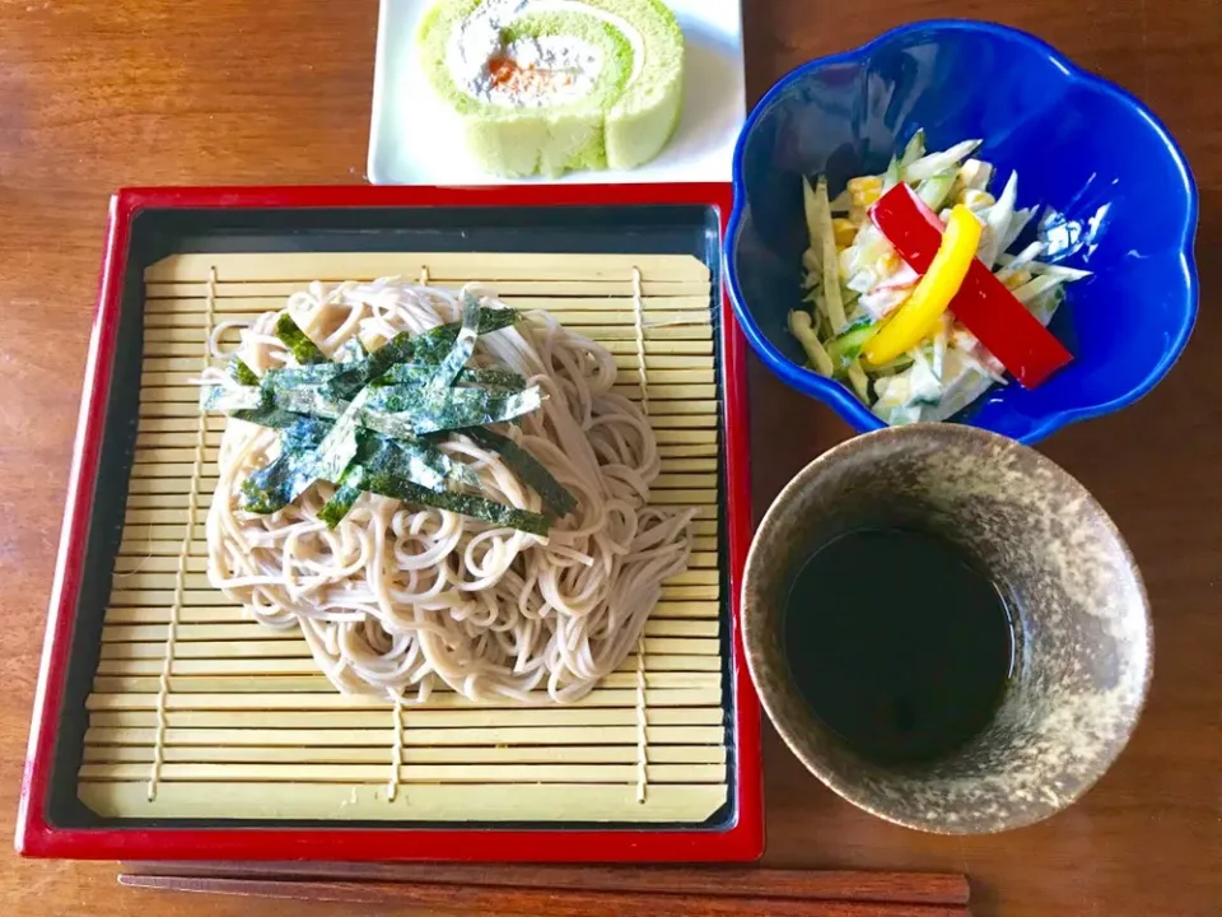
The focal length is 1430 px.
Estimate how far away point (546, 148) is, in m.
0.429
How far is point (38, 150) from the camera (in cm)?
44.2
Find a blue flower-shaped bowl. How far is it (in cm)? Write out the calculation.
Location: (1054, 170)
Edge pixels: (745, 127), (1195, 273)
Size in the image = √((1195 - 745)² + (273 - 127)²) = 473 px
Physical size ≈ 12.9 cm
Depth = focal length × physical size / size in the image = 1430 × 12.9 / 473 = 39.0 cm
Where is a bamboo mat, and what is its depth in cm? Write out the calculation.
Location: (449, 746)
Edge pixels: (93, 685), (714, 502)
Size in the image = √((714 - 93)² + (685 - 502)²) = 647 px
Physical size ≈ 17.3 cm
Depth = focal length × physical size / size in the image = 1430 × 17.3 / 647 = 38.2 cm
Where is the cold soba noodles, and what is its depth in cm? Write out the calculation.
Location: (466, 498)
Edge pixels: (206, 376), (653, 605)
Size in the image = √((653 - 206)² + (605 - 376)²) = 502 px
Physical size ≈ 13.2 cm
Depth = focal length × physical size / size in the image = 1430 × 13.2 / 502 = 37.6 cm
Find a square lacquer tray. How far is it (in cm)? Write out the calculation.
Location: (257, 693)
Edge pixels: (18, 841), (721, 291)
Size in the image = √((721 - 18)² + (841 - 291)²) = 893 px
Physical size ≈ 24.1 cm
Depth = focal length × physical size / size in the image = 1430 × 24.1 / 893 = 38.6 cm
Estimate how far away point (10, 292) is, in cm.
42.7
